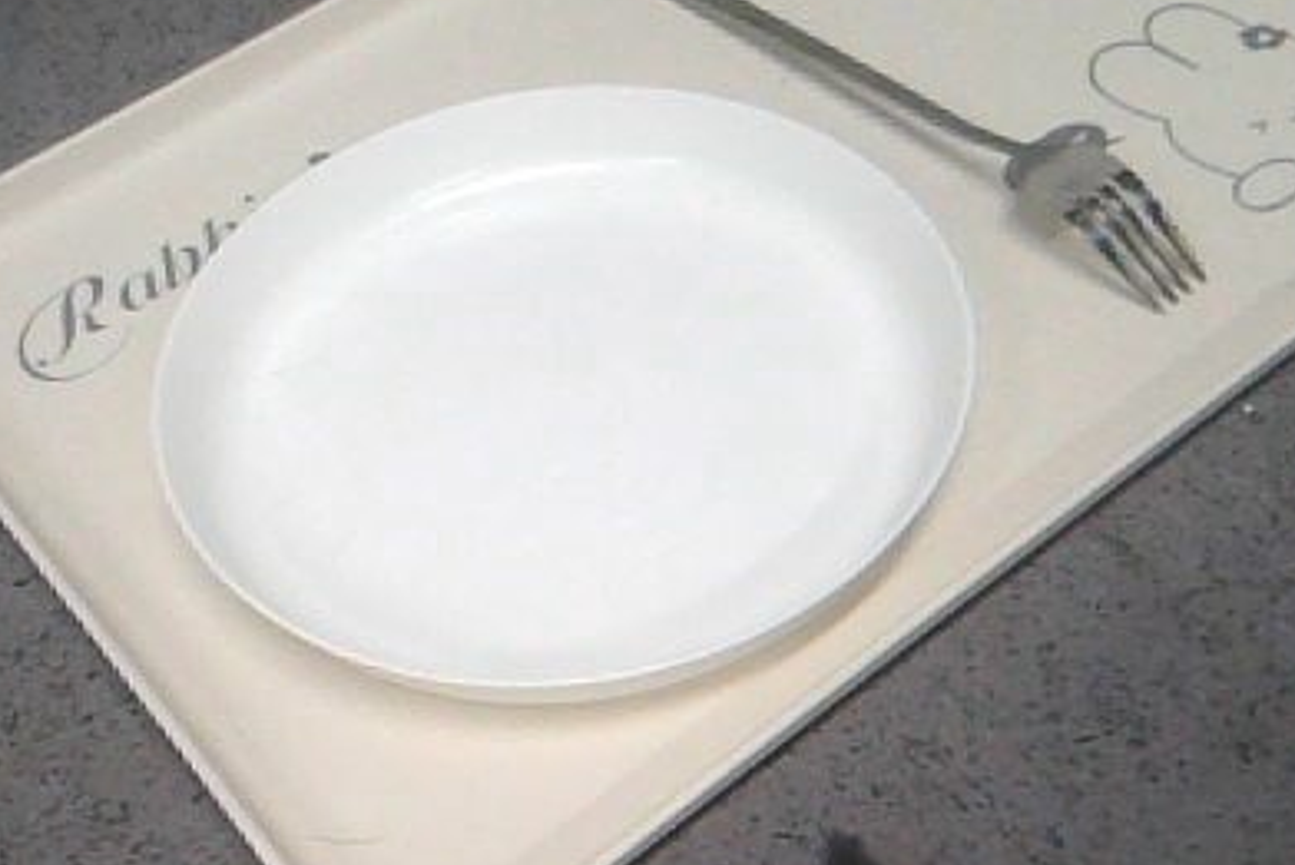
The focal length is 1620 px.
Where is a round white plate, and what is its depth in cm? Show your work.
Pixel: (568, 382)
Endpoints: (157, 392), (968, 392)
Span in the image = 968 - 157 = 811 px
Real span ≈ 18.1 cm
Distance = focal length · real span / span in the image = 1620 · 18.1 / 811 = 36.2 cm
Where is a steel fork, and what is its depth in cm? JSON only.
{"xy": [1061, 173], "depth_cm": 39.1}
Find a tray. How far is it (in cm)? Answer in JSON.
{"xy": [428, 823], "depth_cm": 31.6}
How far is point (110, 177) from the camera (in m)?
0.444
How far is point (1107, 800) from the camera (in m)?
0.303
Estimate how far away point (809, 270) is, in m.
0.388
